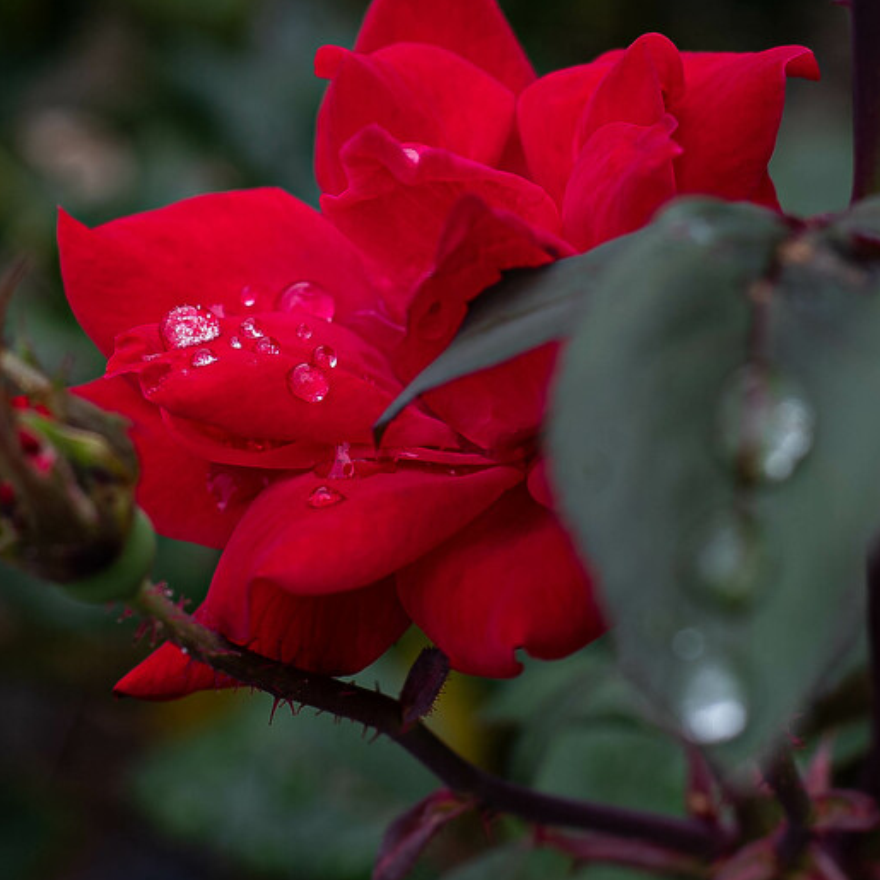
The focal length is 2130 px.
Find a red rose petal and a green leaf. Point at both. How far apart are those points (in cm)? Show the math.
Red rose petal: pixel (504, 592), depth ≈ 18.2 cm
Green leaf: pixel (737, 458), depth ≈ 15.2 cm
Offset across the image ≈ 2.1 cm
Depth offset = 18.2 - 15.2 = 3.0 cm
Straight-line distance = sqrt(offset across the image^2 + depth offset^2) = sqrt(2.1^2 + 3.0^2) = 3.7 cm
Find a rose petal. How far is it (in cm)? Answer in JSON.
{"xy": [204, 260], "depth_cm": 20.1}
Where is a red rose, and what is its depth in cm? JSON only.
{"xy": [375, 308], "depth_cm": 20.5}
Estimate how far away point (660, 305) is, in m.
0.16
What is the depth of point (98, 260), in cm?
19.9
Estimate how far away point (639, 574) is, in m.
0.15
